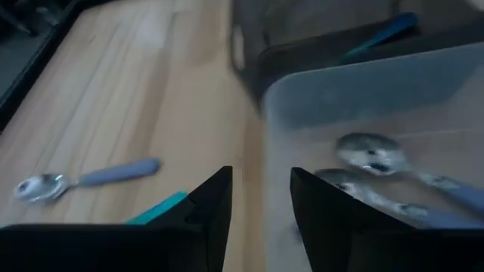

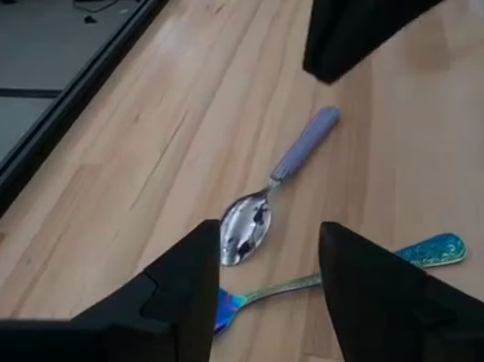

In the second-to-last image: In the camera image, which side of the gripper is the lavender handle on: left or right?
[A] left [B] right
A
